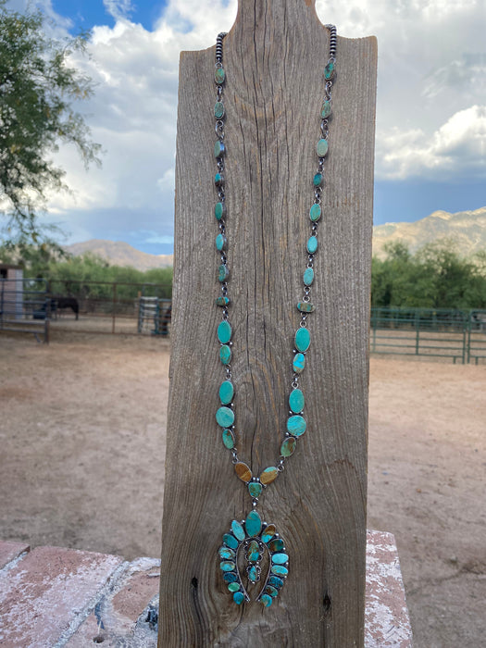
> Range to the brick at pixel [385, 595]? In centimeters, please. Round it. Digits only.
58
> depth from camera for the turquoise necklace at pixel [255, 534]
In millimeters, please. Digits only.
431
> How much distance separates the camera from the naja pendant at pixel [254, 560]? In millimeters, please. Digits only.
428
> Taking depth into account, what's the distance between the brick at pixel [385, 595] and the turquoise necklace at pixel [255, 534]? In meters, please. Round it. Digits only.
0.21
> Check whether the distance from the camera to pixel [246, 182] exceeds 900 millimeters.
nope
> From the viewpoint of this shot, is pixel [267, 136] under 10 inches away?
nope
